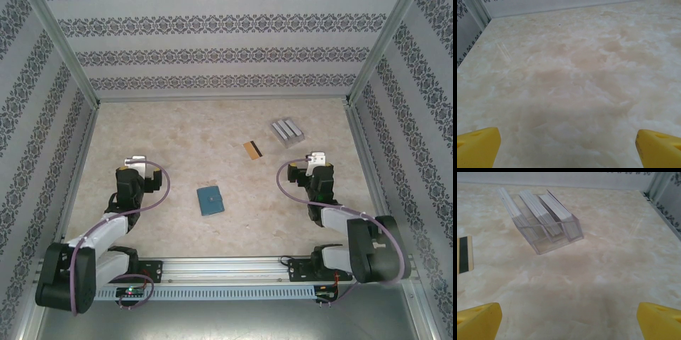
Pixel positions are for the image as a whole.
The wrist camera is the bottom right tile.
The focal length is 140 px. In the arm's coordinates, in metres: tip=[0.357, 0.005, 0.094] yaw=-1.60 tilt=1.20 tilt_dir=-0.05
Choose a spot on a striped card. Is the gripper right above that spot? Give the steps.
Striped card: at (464, 254)
Spot straight below the gripper: (566, 339)
Offset right in the image ≈ -0.169 m
Offset up in the image ≈ 0.120 m
Image right, in the arm's axes = (cos(yaw), sin(yaw)) = (cos(-1.60), sin(-1.60)) = (-0.029, -1.000)
Image up, in the arm's axes = (-sin(yaw), cos(yaw)) = (1.000, -0.029)
Move = offset right · image right + offset up · image up = -0.169 · (-0.029, -1.000) + 0.120 · (1.000, -0.029) = (0.125, 0.166) m
Target = tip + move = (0.357, 0.005) + (0.125, 0.166) = (0.482, 0.171) m
Distance to move = √(0.125² + 0.166²) = 0.208 m
Lined up (within 0.02 m)? 0.208 ≥ 0.02, so no
